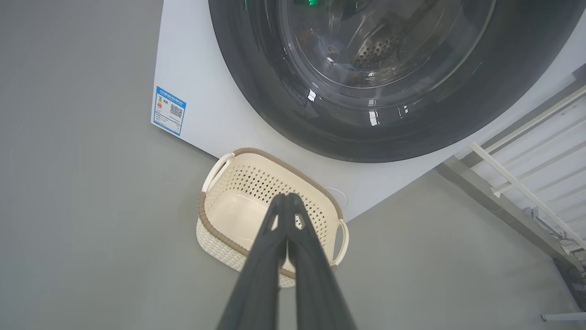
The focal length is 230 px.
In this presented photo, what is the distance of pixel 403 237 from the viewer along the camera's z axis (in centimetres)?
78.6

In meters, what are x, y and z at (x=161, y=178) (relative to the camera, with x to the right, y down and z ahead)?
(-0.284, 0.042, 0.482)

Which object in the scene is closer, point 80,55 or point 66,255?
point 66,255

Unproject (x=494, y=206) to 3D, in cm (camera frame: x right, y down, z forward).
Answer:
(125.4, 28.6, 134.6)

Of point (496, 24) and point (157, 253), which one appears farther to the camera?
point (157, 253)

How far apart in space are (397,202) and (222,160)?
75.5 cm

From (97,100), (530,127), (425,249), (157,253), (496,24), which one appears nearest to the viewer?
(496,24)

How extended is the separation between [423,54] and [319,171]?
0.995 feet

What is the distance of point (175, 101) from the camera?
18.49 inches

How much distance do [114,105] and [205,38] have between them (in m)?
0.333

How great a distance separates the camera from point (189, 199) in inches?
19.13

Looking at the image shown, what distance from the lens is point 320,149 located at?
0.435 metres

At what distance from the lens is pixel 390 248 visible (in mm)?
713

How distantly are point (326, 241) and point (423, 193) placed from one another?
80.3 centimetres

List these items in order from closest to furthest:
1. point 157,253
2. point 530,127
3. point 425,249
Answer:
point 157,253 < point 425,249 < point 530,127

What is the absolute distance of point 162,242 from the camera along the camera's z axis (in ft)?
1.340

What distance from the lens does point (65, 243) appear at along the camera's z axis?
0.335 meters

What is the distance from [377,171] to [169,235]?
44.7cm

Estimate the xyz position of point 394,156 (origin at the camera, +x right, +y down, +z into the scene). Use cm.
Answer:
(19.1, -0.5, 41.6)

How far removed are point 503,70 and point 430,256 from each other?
0.711 meters

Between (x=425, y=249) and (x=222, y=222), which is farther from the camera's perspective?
(x=425, y=249)

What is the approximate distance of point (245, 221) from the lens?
20.88 inches

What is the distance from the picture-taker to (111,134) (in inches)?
18.98
